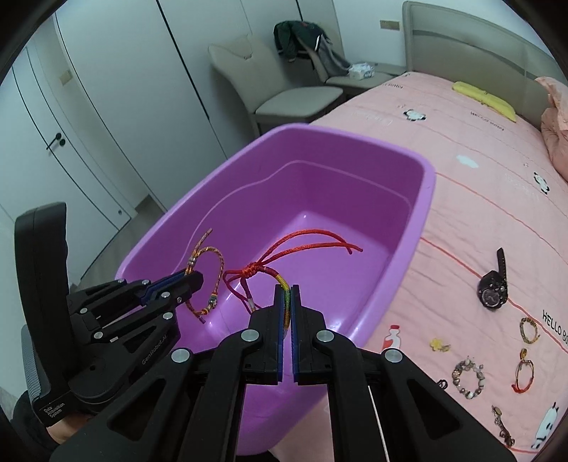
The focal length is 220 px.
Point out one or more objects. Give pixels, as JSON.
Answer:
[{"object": "pink bedspread", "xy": [479, 199]}, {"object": "red cord bracelet", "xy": [251, 270]}, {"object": "black watch", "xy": [493, 284]}, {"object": "beaded bracelet", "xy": [467, 379]}]

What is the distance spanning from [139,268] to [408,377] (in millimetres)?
282

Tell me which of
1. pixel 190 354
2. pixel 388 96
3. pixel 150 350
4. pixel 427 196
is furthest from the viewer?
pixel 388 96

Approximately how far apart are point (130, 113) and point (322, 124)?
943 millimetres

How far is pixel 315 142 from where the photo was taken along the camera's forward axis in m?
0.310

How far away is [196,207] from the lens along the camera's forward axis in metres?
0.269

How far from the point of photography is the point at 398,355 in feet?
0.213

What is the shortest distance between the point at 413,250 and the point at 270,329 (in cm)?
13.2

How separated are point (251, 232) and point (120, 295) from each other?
252 millimetres

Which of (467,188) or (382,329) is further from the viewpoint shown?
(467,188)

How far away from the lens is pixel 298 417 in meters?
0.104

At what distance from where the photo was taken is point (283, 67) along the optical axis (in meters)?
1.165

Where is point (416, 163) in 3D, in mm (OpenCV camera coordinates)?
(158, -95, 216)

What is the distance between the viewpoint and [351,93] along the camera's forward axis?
107.3cm

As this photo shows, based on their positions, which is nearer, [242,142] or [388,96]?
[388,96]

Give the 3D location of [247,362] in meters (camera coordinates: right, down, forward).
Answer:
(-0.013, 0.043, 0.069)

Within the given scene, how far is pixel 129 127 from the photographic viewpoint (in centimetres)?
78.1

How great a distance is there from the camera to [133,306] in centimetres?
14.4
